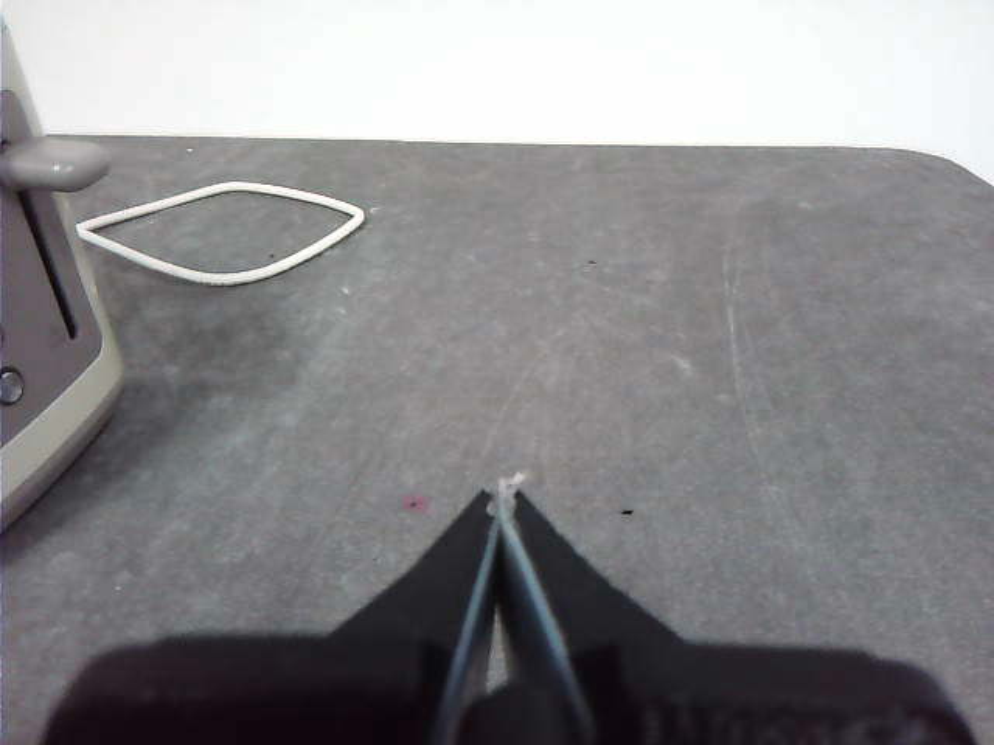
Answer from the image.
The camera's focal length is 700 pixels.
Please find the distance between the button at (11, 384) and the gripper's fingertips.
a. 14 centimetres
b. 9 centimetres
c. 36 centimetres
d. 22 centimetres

d.

